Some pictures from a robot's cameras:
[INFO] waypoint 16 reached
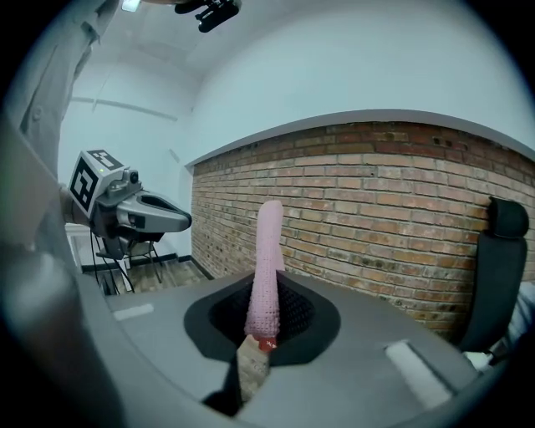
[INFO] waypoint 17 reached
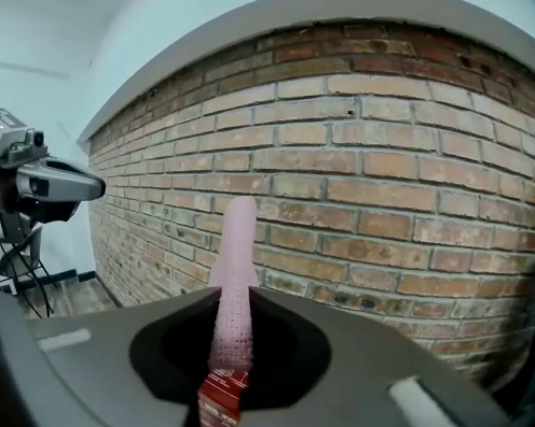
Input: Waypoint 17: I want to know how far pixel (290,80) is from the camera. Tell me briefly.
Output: The z-distance from the camera to pixel (290,80) is 33.2 centimeters.
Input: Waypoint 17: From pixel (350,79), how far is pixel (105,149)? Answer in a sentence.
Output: A string stretched from pixel (350,79) to pixel (105,149) would measure 141.3 centimeters.
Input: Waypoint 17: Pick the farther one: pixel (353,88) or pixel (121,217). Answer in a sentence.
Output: Checking pixel (353,88) against pixel (121,217), the farther from the camera turns out to be pixel (121,217).
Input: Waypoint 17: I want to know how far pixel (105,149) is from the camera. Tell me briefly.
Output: Pixel (105,149) appears at a camera distance of 75.6 centimeters.
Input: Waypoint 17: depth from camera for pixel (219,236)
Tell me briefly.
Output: The distance from the camera to pixel (219,236) is 44.6 centimeters.
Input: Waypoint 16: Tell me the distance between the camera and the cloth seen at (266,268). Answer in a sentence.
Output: The distance between the lens and the cloth seen at (266,268) is 9.0 centimeters.
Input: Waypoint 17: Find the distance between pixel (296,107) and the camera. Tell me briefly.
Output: Pixel (296,107) sits 33.7 centimeters from the camera.
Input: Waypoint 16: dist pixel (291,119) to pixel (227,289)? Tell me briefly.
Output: The straight-line distance between pixel (291,119) and pixel (227,289) is 71.4 centimeters.
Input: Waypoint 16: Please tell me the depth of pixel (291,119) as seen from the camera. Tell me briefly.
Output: The range from the camera to pixel (291,119) is 54.9 centimeters.
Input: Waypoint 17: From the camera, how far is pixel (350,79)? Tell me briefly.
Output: Pixel (350,79) lies at roughly 28.8 centimeters from the camera.
